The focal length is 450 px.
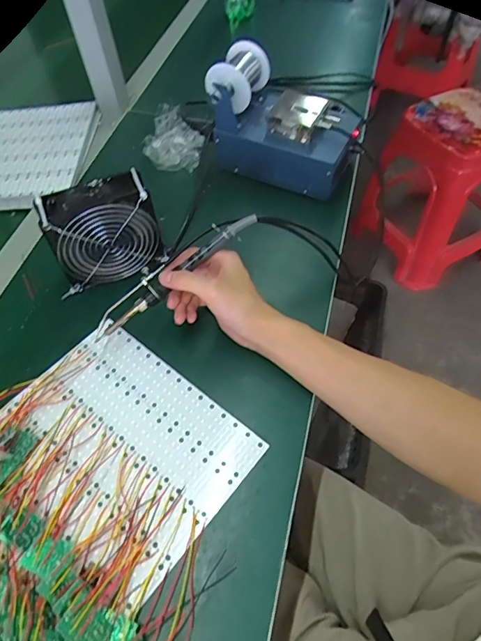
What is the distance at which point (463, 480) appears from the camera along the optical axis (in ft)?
1.276

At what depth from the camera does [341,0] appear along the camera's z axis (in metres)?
1.010

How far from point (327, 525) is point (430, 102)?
3.973 ft

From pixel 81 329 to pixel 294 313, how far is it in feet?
0.874

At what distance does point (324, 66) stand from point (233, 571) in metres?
1.172

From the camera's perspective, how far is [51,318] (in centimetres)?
53.2

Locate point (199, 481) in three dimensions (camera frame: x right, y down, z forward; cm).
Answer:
(-3.9, 15.2, 42.4)

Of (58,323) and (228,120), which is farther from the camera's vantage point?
(228,120)

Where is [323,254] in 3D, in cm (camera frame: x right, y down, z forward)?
(9.8, -7.8, 52.8)

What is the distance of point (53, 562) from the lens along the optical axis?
14.40 inches

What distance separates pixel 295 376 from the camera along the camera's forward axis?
463 mm

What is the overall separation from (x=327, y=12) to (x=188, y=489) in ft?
3.638

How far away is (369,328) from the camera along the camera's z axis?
143.4 cm

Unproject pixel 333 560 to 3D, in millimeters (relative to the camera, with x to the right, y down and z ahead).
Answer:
(113, 291, 541)

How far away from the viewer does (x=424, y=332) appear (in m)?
1.404

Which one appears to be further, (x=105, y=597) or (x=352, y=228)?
(x=352, y=228)

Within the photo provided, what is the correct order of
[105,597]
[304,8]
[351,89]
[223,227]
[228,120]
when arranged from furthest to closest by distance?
[304,8] → [351,89] → [228,120] → [223,227] → [105,597]

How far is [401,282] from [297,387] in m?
1.158

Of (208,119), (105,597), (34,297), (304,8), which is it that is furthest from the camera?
(304,8)

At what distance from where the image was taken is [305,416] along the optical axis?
1.503 feet

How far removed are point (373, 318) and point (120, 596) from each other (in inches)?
46.19

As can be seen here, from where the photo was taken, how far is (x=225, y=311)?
45.3 cm

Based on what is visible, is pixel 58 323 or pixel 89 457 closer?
pixel 89 457
